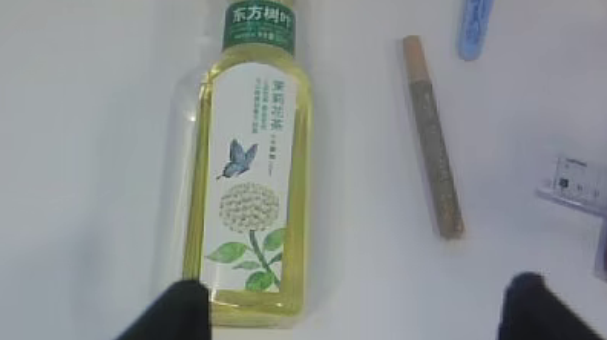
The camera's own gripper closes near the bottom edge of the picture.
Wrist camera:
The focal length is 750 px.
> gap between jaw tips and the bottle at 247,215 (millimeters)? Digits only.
243
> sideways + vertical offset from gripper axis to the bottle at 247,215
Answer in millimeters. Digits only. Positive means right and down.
(-49, 93)
